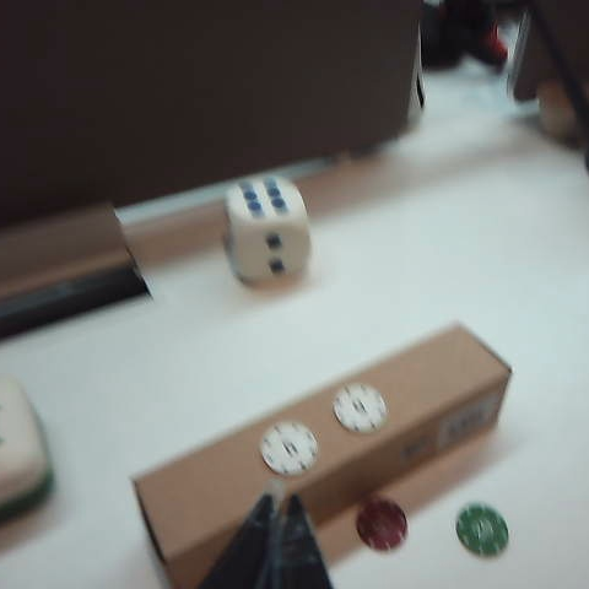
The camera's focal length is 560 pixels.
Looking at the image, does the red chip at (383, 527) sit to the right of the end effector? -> Yep
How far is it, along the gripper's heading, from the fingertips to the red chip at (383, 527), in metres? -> That'd be 0.219 metres.
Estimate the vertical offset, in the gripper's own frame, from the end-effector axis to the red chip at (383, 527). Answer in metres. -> Go 0.276 metres down.
